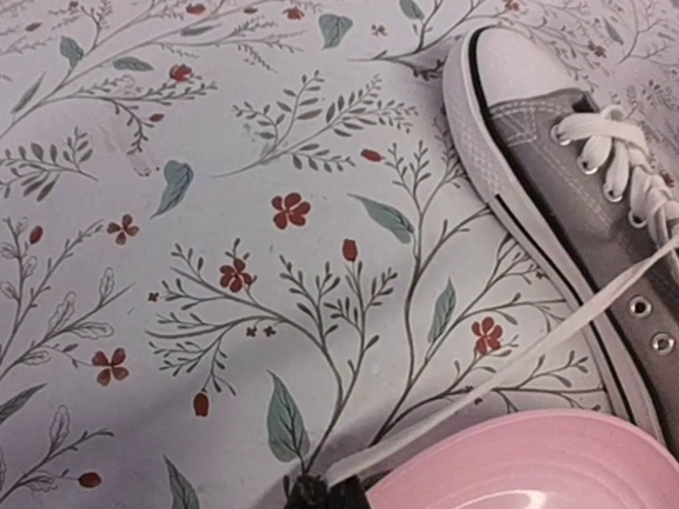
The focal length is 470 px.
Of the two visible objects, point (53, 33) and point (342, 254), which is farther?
point (53, 33)

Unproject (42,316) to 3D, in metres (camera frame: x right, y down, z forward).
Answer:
(-0.112, 0.024, 0.153)

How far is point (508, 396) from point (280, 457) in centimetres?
9.3

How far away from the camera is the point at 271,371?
163 mm

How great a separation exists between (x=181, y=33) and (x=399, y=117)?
12.3 cm

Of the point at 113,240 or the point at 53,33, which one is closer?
the point at 113,240

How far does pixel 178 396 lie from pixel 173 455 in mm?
21

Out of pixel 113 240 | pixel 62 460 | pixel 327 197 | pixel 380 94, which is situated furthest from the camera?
pixel 380 94

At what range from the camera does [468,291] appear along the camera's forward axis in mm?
192

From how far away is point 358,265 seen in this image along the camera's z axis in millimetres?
187

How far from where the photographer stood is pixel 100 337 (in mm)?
155

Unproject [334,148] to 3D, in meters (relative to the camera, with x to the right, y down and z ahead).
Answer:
(-0.002, -0.048, 0.208)

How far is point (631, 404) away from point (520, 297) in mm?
70

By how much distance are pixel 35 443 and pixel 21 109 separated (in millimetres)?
155

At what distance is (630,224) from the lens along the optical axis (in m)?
0.17

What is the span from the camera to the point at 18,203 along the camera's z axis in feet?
0.55

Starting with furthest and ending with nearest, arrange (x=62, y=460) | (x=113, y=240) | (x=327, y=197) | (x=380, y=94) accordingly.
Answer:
1. (x=380, y=94)
2. (x=327, y=197)
3. (x=113, y=240)
4. (x=62, y=460)

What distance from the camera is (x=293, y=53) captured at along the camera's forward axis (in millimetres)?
229

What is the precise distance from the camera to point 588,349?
19.2 centimetres

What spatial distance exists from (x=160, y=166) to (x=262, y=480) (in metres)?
0.13

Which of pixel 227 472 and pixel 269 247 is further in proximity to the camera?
pixel 269 247

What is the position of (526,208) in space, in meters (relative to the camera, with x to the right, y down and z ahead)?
(0.080, -0.019, 0.190)

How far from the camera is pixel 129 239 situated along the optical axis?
172mm
